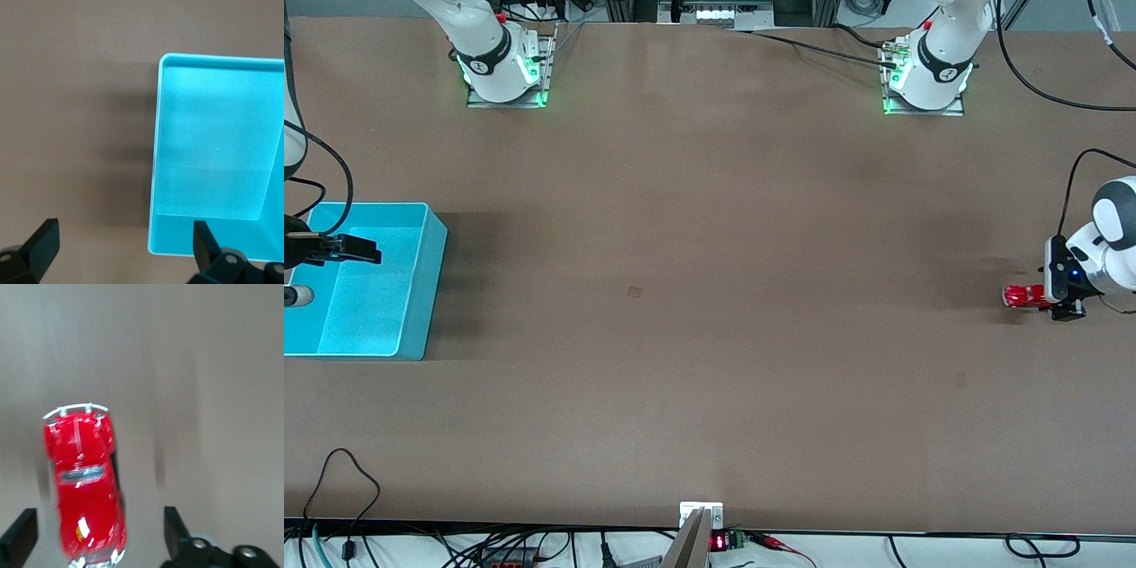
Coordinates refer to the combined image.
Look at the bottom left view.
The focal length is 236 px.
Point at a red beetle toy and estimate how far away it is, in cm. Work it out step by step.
Pixel: (84, 483)
Opposite edges: (56, 491), (116, 483)
Span in pixels = sqrt((116 - 56)**2 + (491 - 483)**2) = 61 px
Real span ~ 4.0 cm
Depth = focal length * real span / span in pixels = 236 * 4.0 / 61 = 15.5 cm
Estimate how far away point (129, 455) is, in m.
0.176
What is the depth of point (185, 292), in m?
0.175
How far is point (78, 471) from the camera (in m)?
0.150
